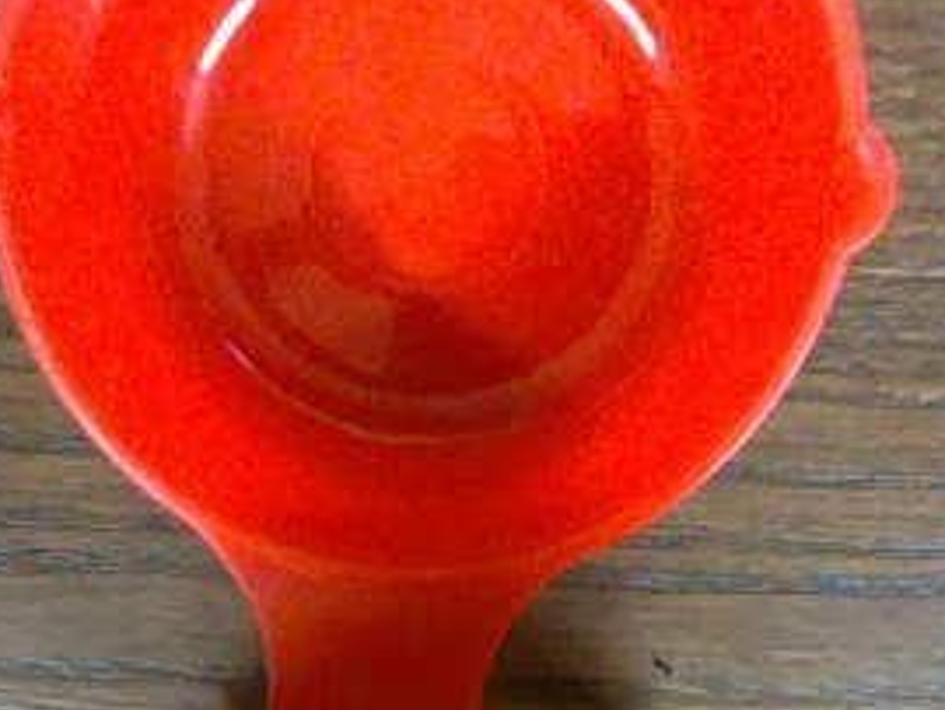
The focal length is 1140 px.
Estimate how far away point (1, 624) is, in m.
0.11
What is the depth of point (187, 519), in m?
0.08
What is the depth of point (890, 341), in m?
0.10
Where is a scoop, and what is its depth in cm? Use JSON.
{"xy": [421, 155], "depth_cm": 10.0}
